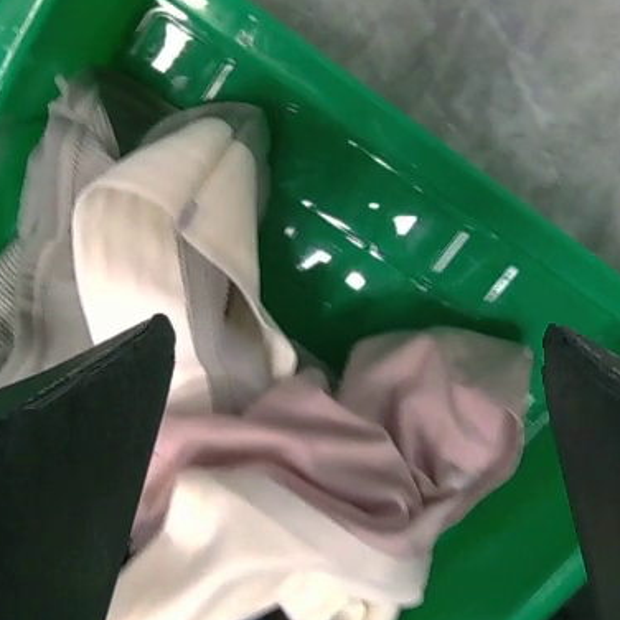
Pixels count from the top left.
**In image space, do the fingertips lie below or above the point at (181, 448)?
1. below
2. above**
2

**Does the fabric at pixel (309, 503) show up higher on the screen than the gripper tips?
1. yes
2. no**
2

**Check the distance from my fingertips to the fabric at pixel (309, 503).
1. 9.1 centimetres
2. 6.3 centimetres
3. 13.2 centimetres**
2

